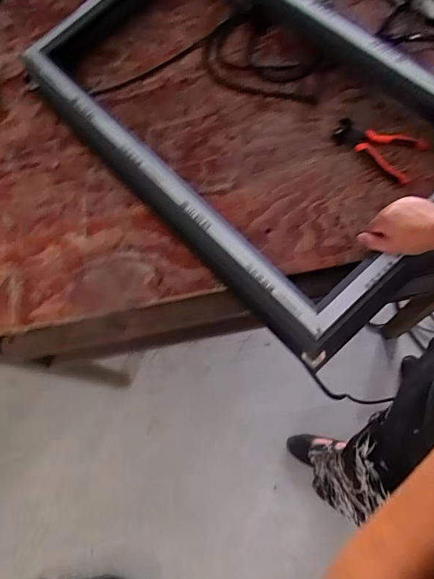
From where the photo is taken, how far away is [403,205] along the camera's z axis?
2.048 feet

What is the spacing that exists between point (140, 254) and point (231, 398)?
0.788 meters

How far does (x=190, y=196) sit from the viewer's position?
730 millimetres

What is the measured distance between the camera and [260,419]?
137.2cm

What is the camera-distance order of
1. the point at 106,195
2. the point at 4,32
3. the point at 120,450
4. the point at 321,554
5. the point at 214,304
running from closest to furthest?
1. the point at 214,304
2. the point at 106,195
3. the point at 4,32
4. the point at 321,554
5. the point at 120,450

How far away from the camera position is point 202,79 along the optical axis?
916 mm

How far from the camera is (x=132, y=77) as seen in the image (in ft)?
3.097

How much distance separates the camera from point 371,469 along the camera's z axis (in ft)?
1.685

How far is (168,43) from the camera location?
3.149ft

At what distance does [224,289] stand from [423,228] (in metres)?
0.340

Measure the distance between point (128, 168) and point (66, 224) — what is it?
6.88 inches

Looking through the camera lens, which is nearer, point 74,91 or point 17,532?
point 74,91

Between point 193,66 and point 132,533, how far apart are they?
1369mm

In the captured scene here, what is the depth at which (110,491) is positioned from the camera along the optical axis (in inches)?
53.98

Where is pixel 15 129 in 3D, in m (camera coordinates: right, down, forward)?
(-0.458, -0.364, 0.941)

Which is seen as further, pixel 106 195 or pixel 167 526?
pixel 167 526

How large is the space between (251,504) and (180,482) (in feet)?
0.812

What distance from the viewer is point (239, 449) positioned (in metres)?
1.367

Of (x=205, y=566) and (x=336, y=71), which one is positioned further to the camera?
(x=205, y=566)

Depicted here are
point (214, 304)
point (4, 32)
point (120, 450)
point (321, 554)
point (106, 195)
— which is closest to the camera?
point (214, 304)

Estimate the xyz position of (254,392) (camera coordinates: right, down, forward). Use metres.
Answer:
(0.130, 0.354, 1.414)

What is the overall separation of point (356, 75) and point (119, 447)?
1.294 m

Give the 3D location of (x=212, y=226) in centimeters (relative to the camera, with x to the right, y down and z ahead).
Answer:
(-0.7, -10.5, 69.0)
